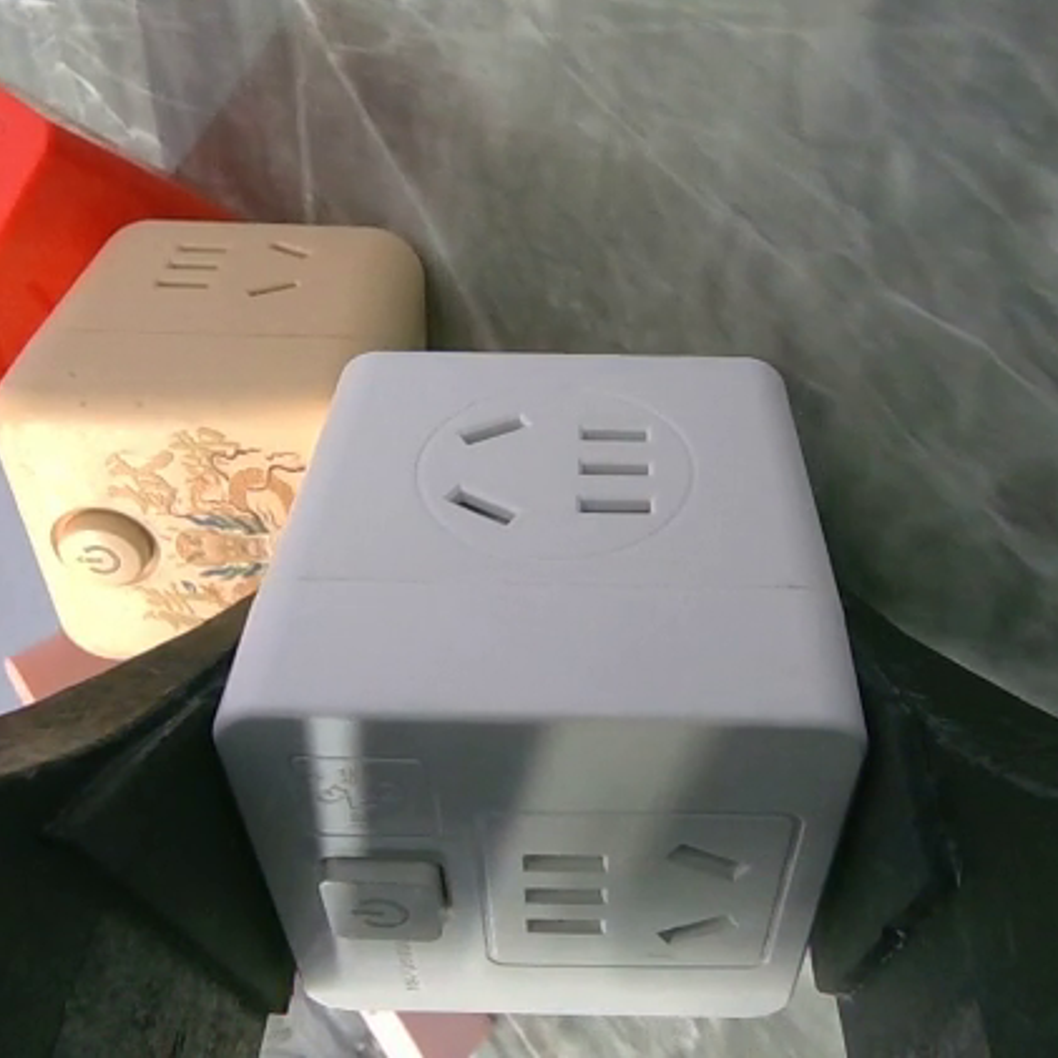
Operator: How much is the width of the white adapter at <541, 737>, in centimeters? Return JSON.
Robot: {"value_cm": 5.7}
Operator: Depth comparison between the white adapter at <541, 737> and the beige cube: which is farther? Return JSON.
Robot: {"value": "beige cube"}
